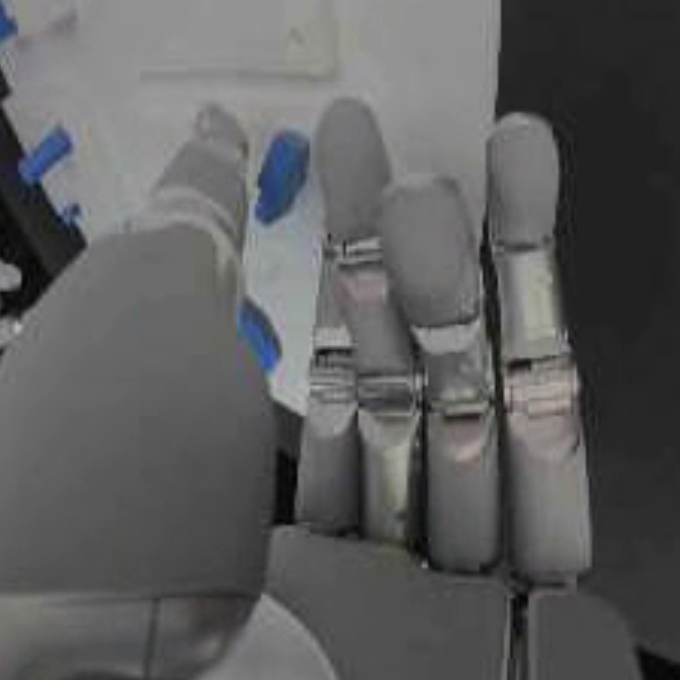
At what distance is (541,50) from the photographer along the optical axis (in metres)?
0.084

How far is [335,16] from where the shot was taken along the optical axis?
10.1 centimetres

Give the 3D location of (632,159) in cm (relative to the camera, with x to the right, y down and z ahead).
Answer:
(7.5, -3.4, 8.7)

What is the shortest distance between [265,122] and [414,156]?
56mm

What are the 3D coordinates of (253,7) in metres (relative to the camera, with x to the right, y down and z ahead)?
(-0.024, -0.079, 0.105)

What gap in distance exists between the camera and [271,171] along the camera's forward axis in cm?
12.9

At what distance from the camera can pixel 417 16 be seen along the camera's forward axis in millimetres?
92

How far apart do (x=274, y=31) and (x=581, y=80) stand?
0.085m

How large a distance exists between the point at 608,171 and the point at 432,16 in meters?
0.056

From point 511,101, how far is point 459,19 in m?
0.022

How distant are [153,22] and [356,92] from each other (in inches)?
3.36

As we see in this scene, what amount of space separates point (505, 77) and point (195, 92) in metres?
0.116

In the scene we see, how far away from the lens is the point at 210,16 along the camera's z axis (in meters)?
0.114

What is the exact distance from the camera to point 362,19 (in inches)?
3.89

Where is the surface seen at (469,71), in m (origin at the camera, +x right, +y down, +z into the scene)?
(0.035, -0.055, 0.096)

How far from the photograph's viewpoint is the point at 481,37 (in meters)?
0.089

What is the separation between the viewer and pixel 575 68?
8.2 cm

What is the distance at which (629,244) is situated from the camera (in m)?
0.101
